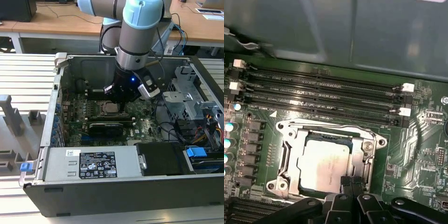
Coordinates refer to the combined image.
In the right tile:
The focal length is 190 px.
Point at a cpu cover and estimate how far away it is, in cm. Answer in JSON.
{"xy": [293, 143], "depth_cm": 17.2}
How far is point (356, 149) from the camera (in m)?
0.166
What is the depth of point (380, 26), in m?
0.099
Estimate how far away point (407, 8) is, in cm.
8.1
